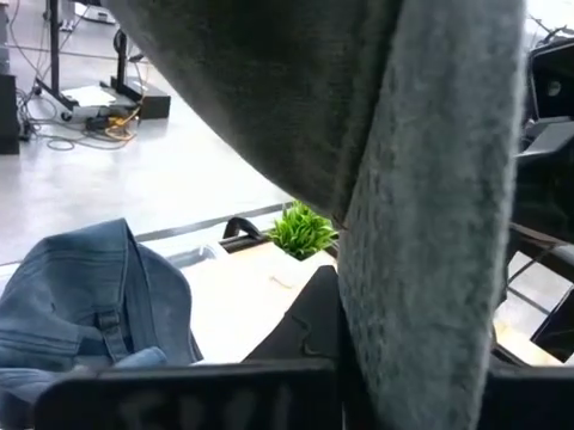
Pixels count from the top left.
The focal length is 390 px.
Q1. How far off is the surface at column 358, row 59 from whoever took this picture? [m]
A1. 0.065

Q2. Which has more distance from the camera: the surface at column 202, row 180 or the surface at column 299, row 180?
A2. surface at column 202, row 180

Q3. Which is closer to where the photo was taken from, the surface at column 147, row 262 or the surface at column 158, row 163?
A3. surface at column 147, row 262

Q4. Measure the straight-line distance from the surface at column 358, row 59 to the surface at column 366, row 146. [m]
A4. 0.016

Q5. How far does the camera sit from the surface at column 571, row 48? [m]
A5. 0.196

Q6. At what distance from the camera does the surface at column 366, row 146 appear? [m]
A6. 0.073

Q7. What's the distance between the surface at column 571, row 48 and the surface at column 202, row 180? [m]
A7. 2.815

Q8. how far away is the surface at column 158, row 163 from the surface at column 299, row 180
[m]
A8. 3.034

